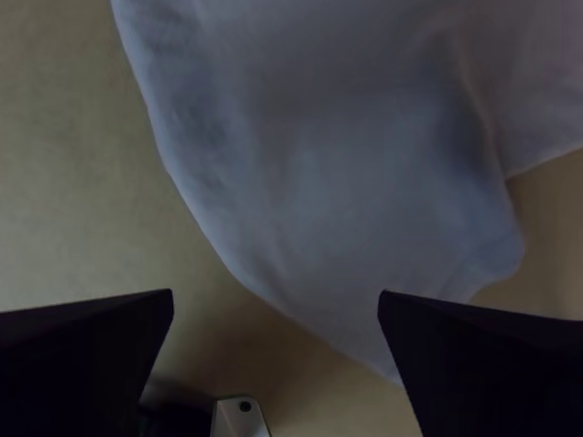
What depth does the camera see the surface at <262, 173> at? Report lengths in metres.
I'd say 0.173 metres.
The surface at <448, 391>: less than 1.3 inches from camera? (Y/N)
N
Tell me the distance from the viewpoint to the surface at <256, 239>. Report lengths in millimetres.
Its depth is about 180 millimetres.
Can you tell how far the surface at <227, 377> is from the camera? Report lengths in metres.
Depth: 0.196 metres.
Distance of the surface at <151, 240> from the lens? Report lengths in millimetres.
Looks like 175 millimetres.
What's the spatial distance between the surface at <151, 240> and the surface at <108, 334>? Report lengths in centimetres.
It's about 11.4 centimetres.
